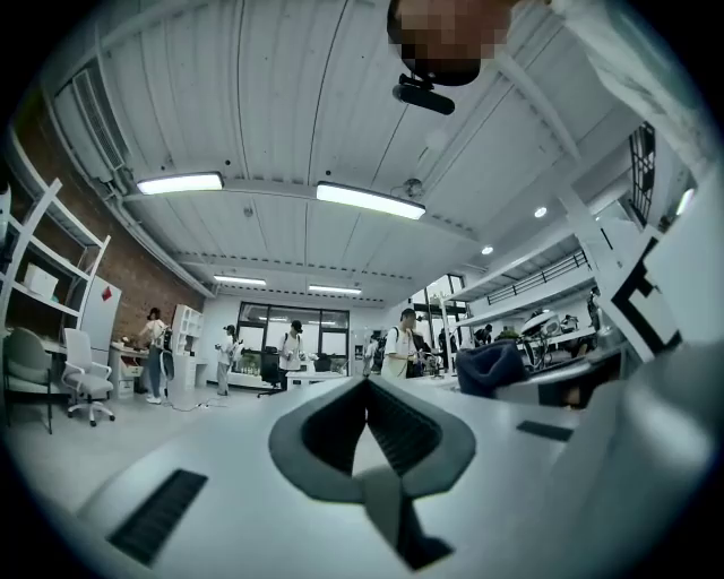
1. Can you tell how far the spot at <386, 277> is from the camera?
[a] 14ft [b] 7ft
a
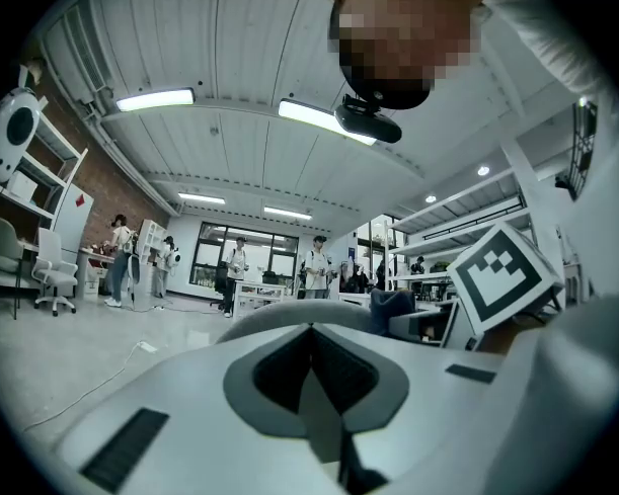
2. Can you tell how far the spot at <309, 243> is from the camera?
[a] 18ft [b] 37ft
a
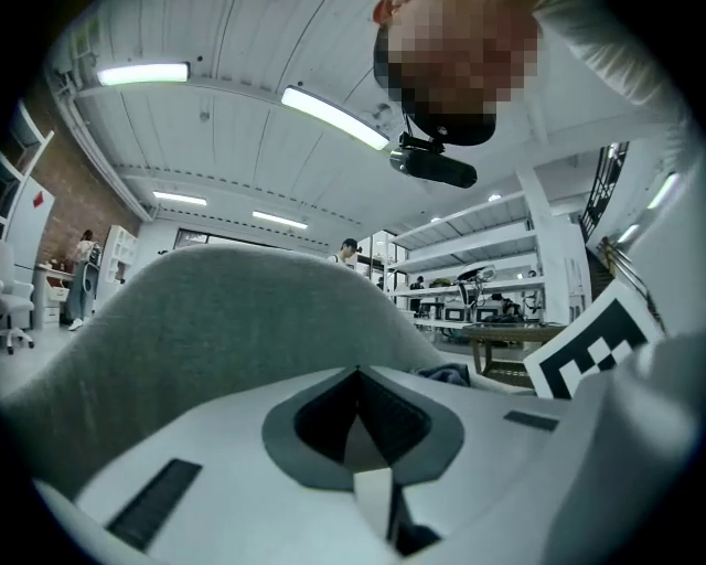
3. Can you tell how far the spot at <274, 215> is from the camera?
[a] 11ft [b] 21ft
a
